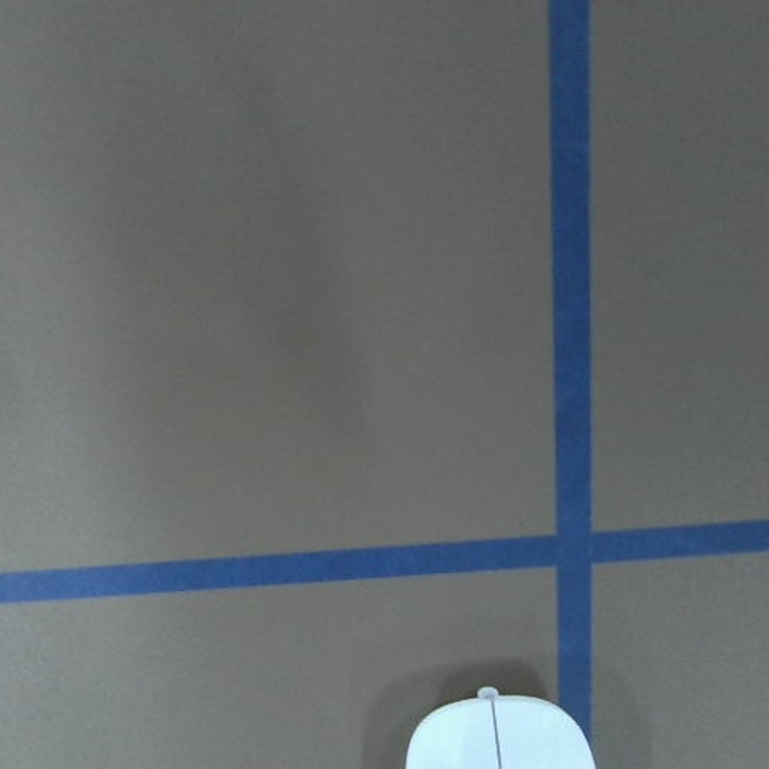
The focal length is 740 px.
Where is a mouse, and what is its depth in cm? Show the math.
Pixel: (494, 729)
Edge pixels: (417, 727), (579, 727)
Span in pixels = 579 − 417 = 162 px
Physical span ≈ 4.7 cm
Depth = focal length × physical span ÷ span in pixels = 740 × 4.7 ÷ 162 = 21.5 cm
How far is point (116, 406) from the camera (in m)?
0.21
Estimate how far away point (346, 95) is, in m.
0.19
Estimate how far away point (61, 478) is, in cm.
21.3
